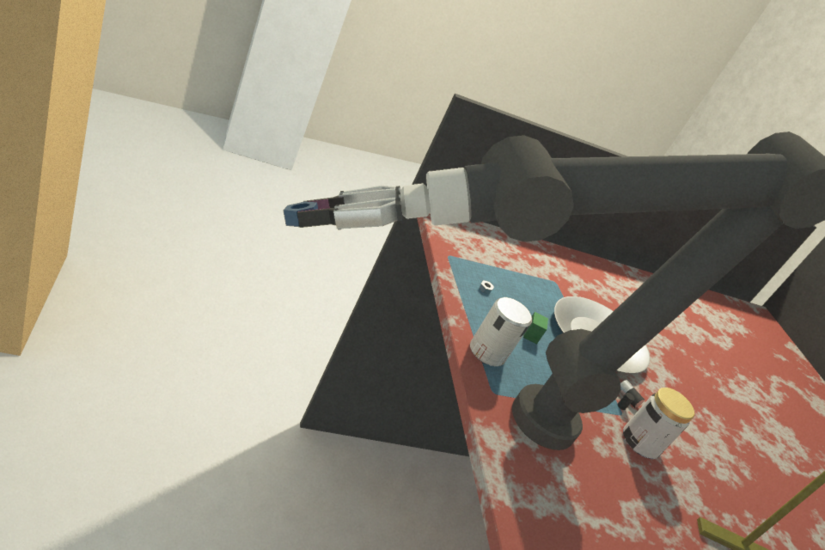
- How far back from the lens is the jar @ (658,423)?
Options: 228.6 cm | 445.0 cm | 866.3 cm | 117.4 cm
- 117.4 cm
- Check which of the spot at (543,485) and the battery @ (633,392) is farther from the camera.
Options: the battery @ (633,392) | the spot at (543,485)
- the battery @ (633,392)
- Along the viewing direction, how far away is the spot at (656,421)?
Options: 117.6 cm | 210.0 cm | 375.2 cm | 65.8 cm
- 117.6 cm
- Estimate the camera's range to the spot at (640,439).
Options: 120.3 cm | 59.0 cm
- 120.3 cm
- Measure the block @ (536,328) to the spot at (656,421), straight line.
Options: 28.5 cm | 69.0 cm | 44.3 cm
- 28.5 cm
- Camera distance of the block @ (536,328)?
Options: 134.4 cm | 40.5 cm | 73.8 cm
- 134.4 cm
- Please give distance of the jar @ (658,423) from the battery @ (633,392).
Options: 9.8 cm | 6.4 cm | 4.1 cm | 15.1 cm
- 15.1 cm
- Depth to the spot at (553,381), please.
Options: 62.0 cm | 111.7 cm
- 111.7 cm
